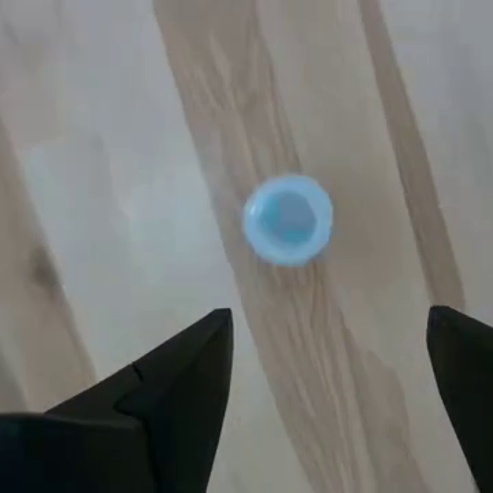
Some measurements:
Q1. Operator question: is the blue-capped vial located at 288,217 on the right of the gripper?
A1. no

